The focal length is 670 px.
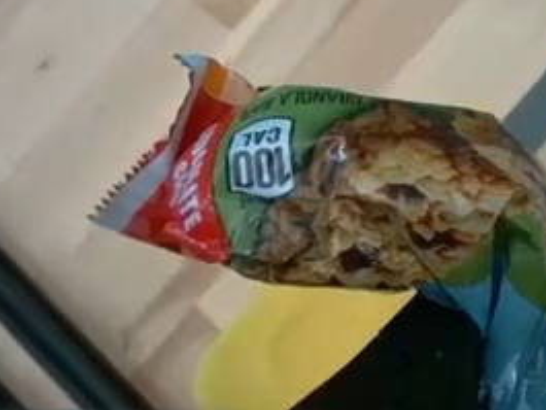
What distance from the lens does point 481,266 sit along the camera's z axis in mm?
80

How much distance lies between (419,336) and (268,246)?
0.088 feet

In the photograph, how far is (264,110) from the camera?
3.80 inches

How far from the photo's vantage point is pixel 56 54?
1.447 feet

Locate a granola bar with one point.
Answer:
[369,188]

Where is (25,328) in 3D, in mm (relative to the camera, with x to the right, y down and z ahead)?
(-136, 69, 420)

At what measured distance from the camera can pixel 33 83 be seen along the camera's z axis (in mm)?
445

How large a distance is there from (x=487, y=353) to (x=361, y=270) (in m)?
0.02

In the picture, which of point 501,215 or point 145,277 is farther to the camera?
point 145,277

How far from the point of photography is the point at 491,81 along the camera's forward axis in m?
0.36

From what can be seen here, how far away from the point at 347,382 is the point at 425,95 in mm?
324

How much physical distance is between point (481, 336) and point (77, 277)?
0.38 m

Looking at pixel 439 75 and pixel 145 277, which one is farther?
pixel 145 277

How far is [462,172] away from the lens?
8.0 cm

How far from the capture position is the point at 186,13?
41.7 centimetres

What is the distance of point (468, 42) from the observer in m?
0.36

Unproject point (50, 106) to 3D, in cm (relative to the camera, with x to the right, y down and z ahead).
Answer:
(-13.2, -6.1, 44.1)

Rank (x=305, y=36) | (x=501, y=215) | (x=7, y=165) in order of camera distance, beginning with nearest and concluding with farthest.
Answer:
(x=501, y=215), (x=305, y=36), (x=7, y=165)
